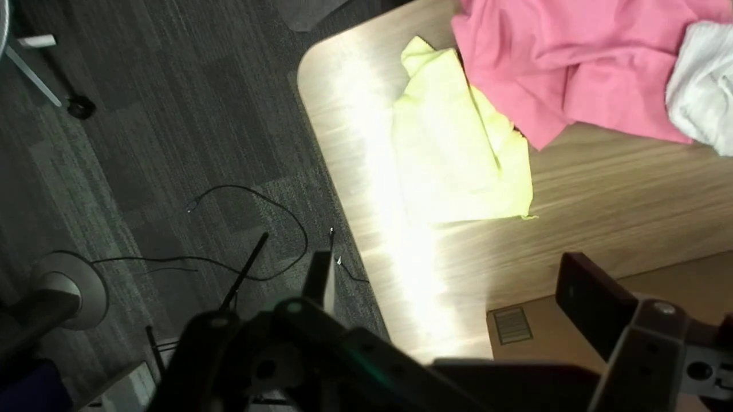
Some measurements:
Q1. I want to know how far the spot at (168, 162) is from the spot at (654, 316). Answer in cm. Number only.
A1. 149.9

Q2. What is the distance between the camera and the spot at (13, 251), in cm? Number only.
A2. 160.5

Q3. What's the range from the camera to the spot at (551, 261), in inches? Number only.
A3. 21.2

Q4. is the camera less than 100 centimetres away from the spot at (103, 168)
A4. no

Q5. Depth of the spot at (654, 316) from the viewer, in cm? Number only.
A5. 11.2

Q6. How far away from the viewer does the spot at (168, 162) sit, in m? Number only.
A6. 1.402

